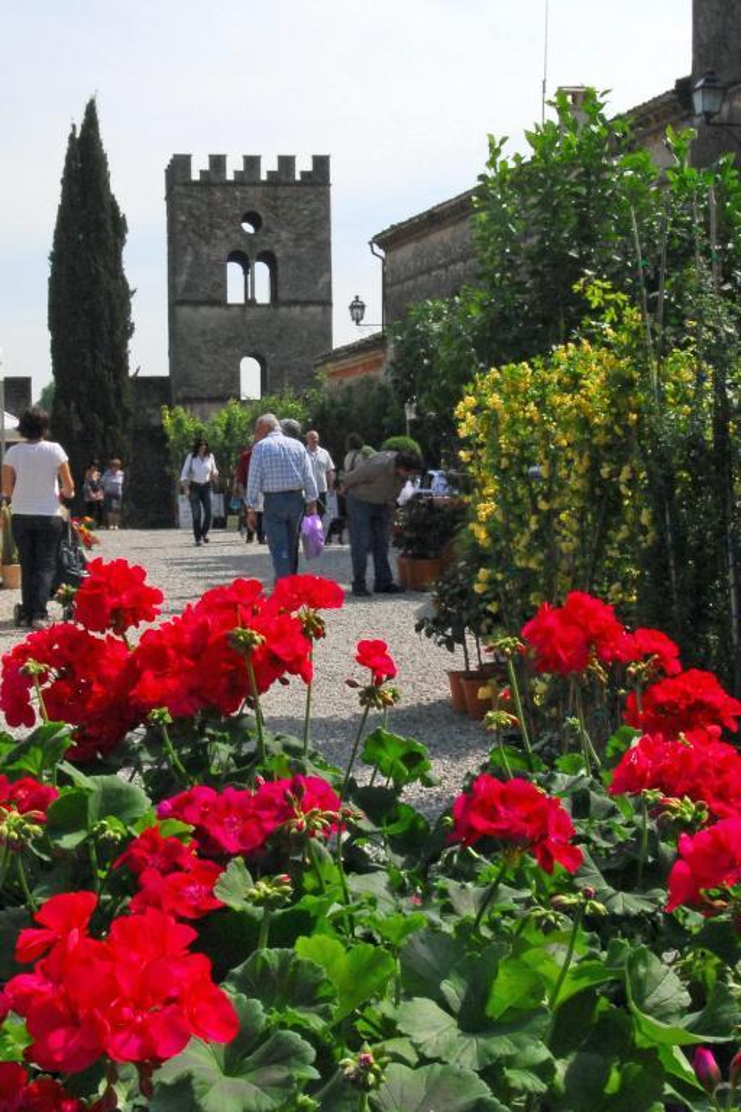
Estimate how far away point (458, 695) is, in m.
8.617
